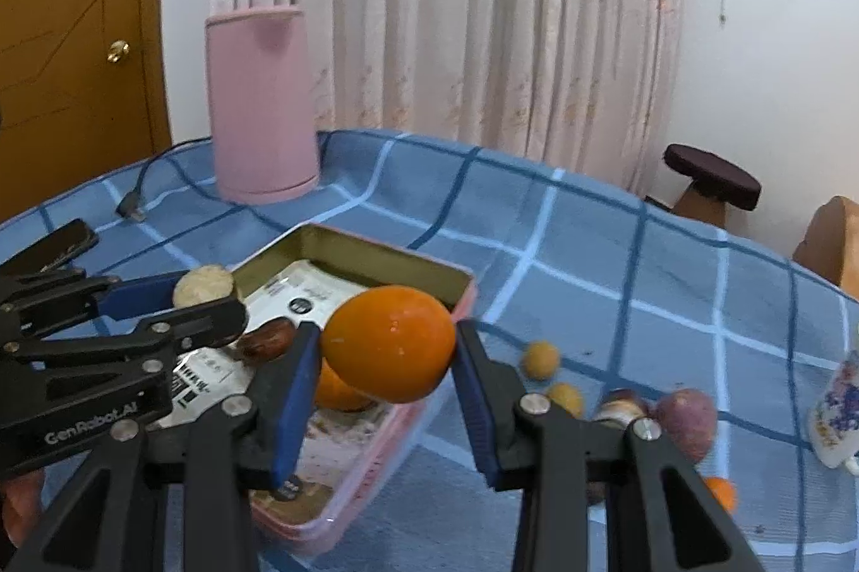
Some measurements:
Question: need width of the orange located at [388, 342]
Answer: 3.5 centimeters

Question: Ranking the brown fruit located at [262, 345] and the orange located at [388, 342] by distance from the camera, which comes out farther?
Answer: The brown fruit

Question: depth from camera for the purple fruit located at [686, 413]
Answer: 14.5 centimeters

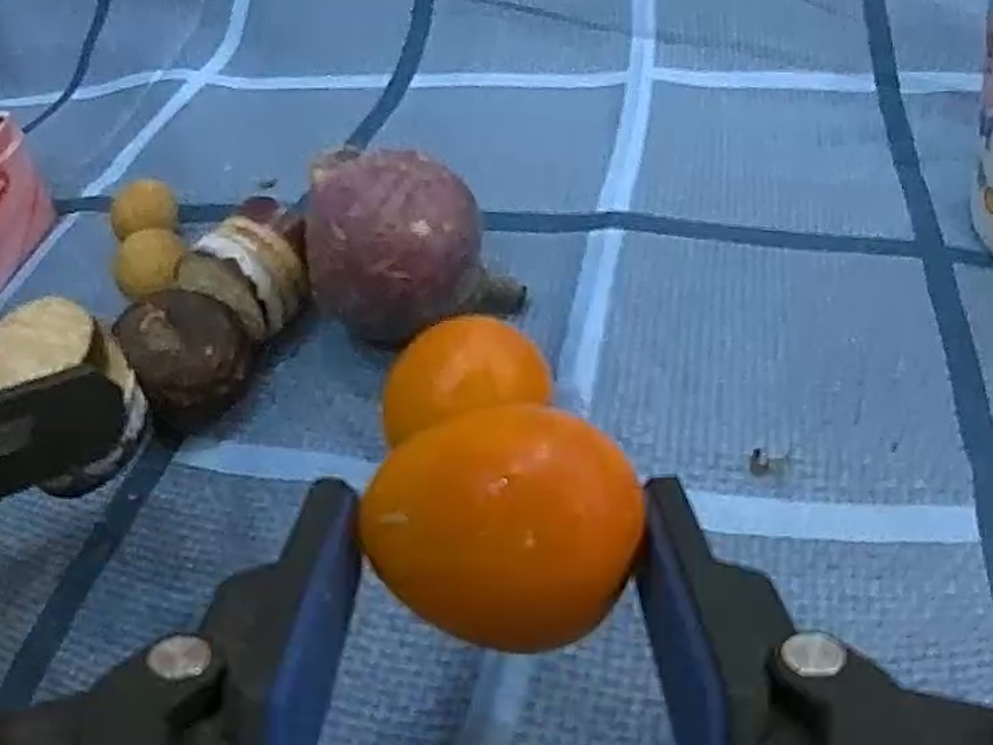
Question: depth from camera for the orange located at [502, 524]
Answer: 9.8 centimeters

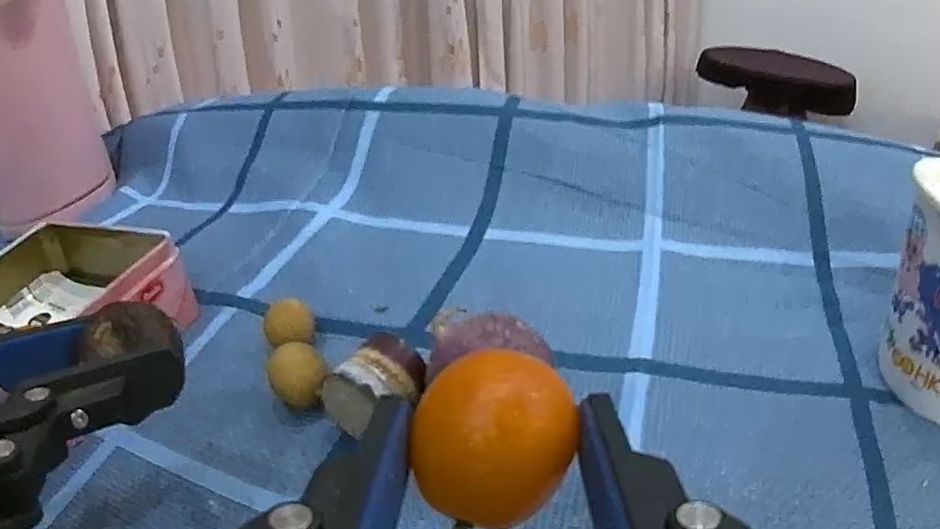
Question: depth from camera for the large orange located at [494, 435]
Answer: 10.5 centimeters

